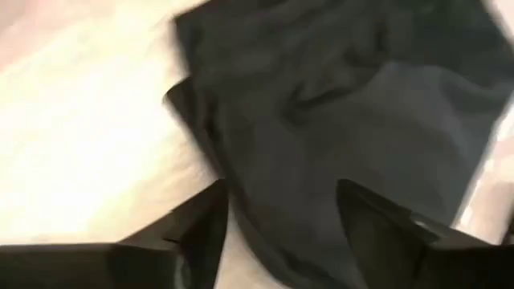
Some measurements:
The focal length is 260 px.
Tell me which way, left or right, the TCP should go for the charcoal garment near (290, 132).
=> Right.
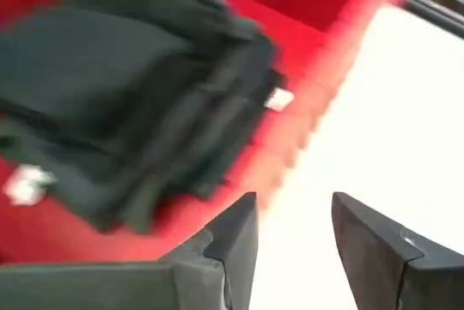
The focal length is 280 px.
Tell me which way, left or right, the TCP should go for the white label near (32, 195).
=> Left.
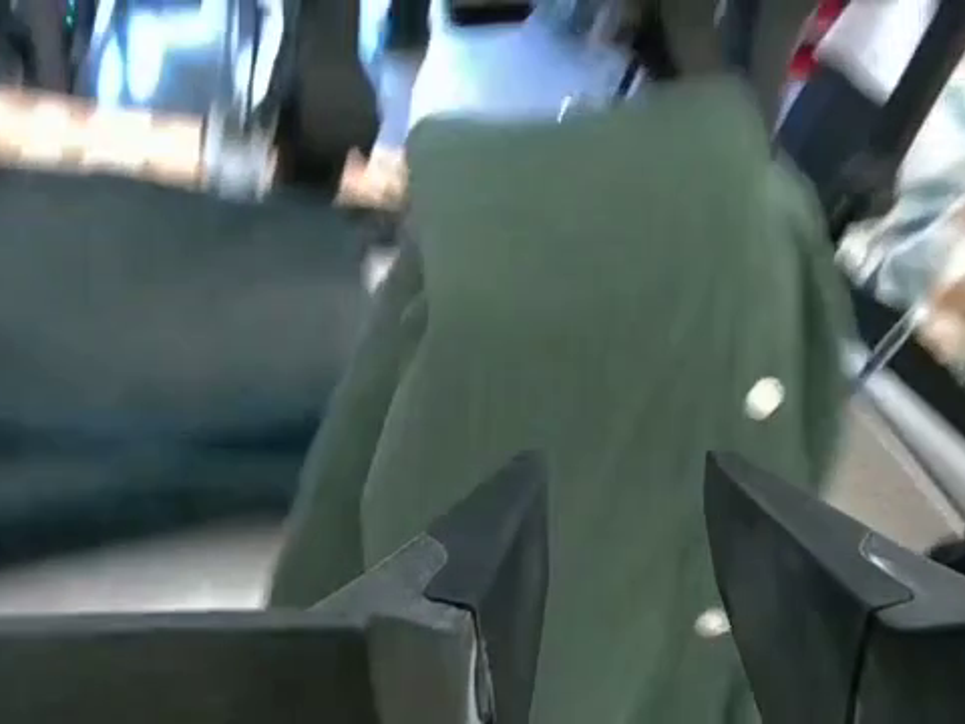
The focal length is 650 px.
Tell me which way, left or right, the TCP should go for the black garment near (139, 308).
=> Left.
